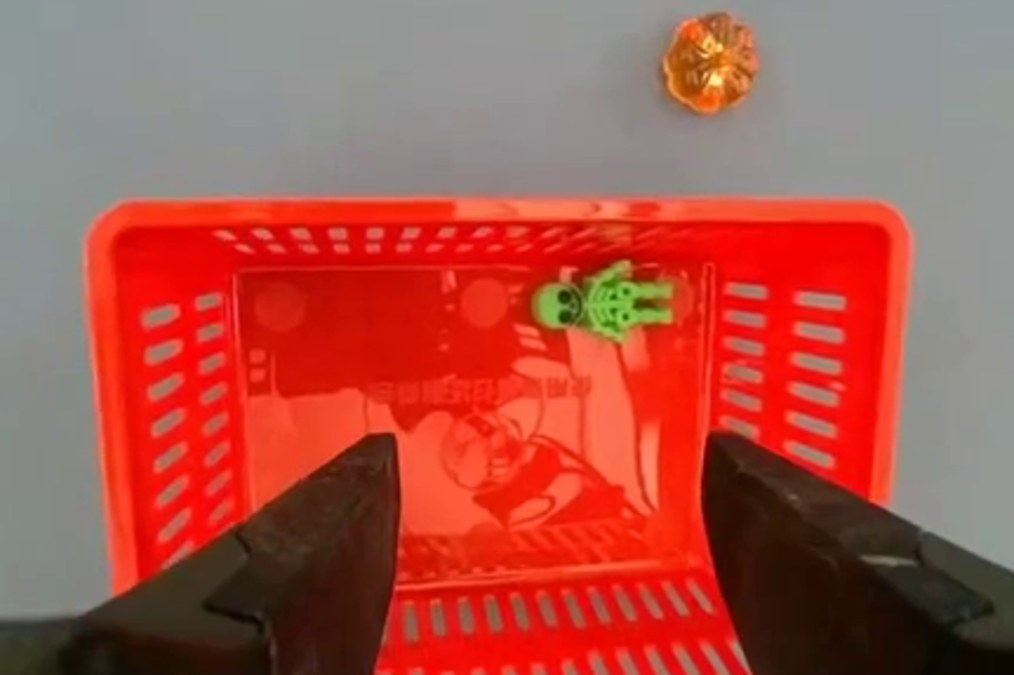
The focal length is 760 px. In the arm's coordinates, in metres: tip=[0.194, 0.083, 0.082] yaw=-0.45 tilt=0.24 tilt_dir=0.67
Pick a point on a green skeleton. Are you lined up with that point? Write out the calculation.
Green skeleton: pixel (596, 306)
Going straight down, the gripper lands at: (493, 363)
Gap right in the image ≈ 0.025 m
Gap up in the image ≈ 0.015 m
Image right, in the arm's axes = (cos(yaw), sin(yaw)) = (cos(-0.45), sin(-0.45)) = (0.900, -0.435)
Image up, in the arm's axes = (-sin(yaw), cos(yaw)) = (0.435, 0.900)
Move = gap right · image right + gap up · image up = 0.025 · (0.900, -0.435) + 0.015 · (0.435, 0.900) = (0.029, 0.003) m
Goal = tip + move = (0.194, 0.083) + (0.029, 0.003) = (0.223, 0.086) m
Distance to move = √(0.029² + 0.003²) = 0.029 m
Lined up (within 0.02 m)? 0.029 ≥ 0.02, so no
